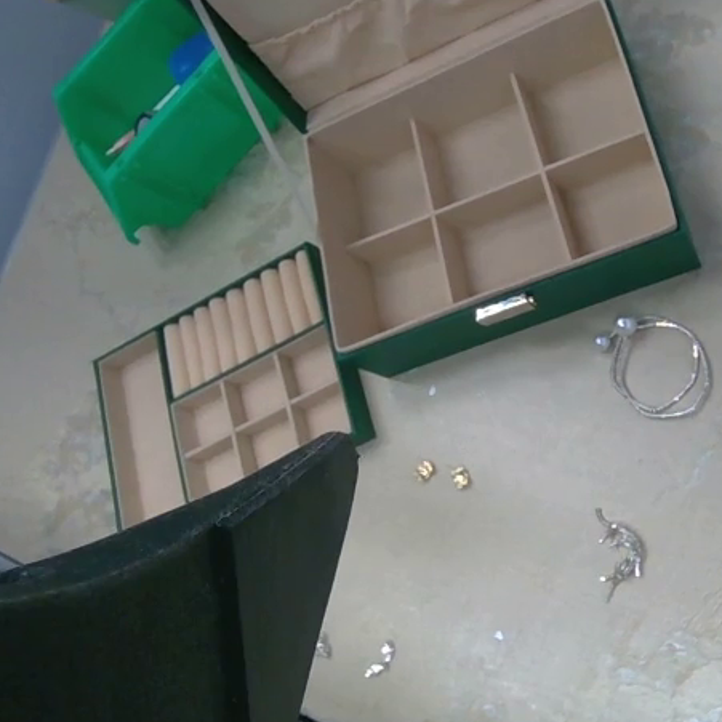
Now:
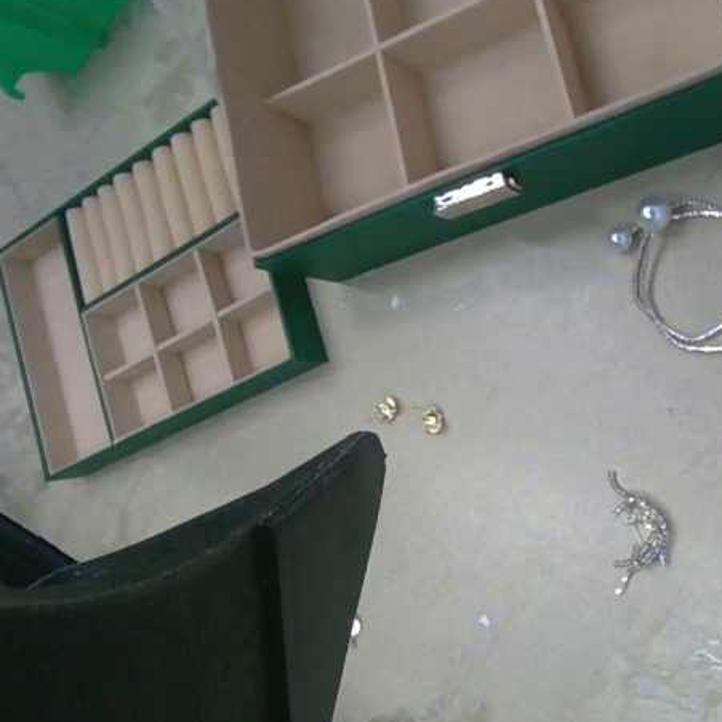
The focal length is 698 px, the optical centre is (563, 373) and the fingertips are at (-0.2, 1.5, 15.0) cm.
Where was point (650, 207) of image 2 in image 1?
[623, 319]
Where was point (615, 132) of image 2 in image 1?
[602, 268]
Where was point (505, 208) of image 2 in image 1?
[524, 319]
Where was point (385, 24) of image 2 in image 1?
[436, 198]
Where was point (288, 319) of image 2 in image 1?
[351, 403]
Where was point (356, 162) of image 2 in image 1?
[407, 290]
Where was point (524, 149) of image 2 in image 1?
[540, 278]
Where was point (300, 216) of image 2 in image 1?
[367, 327]
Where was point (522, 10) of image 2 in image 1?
[534, 192]
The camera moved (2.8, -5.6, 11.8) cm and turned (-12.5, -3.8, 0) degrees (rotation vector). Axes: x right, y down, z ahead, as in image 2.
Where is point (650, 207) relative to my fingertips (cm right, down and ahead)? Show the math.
Match in image 1: (623, 319)
Lens distortion: small
Corrected for the turn = (623, 319) rotated by (12.5, 3.8, 0) degrees = (674, 159)
Parallax in y = 159 − 207 = -48 px
Pixels from centre = 159 − 373 = -214 px
Depth = (focal length × move down − pixels from centre × move ahead) ÷ parallax = (698 × (-5.6) − (-214) × 11.8) ÷ (-48) = (-3908.8 − (-2525.2)) ÷ (-48) = -1383.6 ÷ (-48) = 28.8 cm
Right of the camera = (x − centre x) × depth ÷ focal length = (650 − 563) × 28.8 ÷ 698 = 3.6 cm
Down from the camera = (y − centre y) × depth ÷ focal length = (207 − 373) × 28.8 ÷ 698 = -6.8 cm
Offset = (right, down, depth) − fingertips = (3.6, -6.8, 28.8) − (-0.2, 1.5, 15.0) = (3.8, -8.3, 13.8) cm
Would the fingertips close on that exact spot? no
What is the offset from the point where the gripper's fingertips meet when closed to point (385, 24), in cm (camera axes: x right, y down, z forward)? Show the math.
Match in image 1: (436, 198)
Lens distortion: small
Corrected for the turn = (436, 198) rotated by (12.5, 3.8, 0) degrees = (475, 27)
Parallax in x = 475 − 385 = 90 px
Pixels from centre = 475 − 563 = -88 px
Depth = (focal length × move right − pixels from centre × move ahead) ÷ parallax = (698 × 2.8 − (-88) × 11.8) ÷ 90 = (1954.4 − (-1038.4)) ÷ 90 = 2992.8 ÷ 90 = 33.3 cm
Right of the camera ≈ -8.6 cm
Down from the camera ≈ -16.9 cm
Offset = (right, down, depth) − fingertips = (-8.6, -16.9, 33.3) − (-0.2, 1.5, 15.0) = (-8.4, -18.4, 18.3) cm
Would the fingertips close on that exact spot? no
